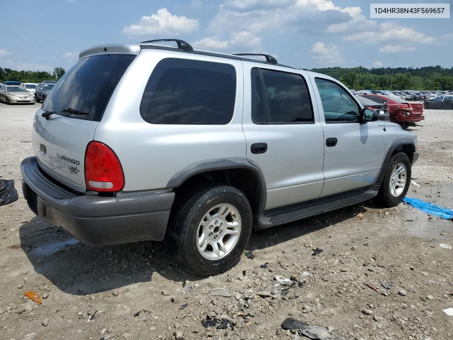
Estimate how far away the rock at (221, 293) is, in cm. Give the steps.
Edges: (209, 292), (231, 294)
Physical span ≈ 19.4 cm
Span in pixels = √((231 - 209)² + (294 - 292)²) = 22 px
Focal length ≈ 370 px
Depth = focal length × physical span / span in pixels = 370 × 19.4 / 22 = 326.3 cm
